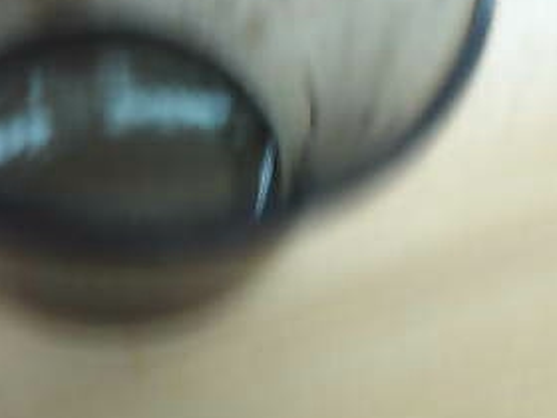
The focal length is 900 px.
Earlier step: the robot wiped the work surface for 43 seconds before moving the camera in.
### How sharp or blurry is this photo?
The photo is very blurry, with soft edges throughout.

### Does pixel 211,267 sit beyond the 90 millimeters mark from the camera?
Yes

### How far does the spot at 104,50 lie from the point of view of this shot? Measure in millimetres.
Roughly 126 millimeters

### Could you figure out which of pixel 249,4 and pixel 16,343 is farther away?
Pixel 249,4

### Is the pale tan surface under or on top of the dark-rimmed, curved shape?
Under

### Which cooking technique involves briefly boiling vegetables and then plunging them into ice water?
That technique is called blanching.

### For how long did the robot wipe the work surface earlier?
It wiped the work surface for 43 seconds.

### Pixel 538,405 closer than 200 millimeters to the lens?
Yes

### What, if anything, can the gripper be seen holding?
No gripper fingers can be clearly made out, so the photo doesn't show whether it is holding anything.

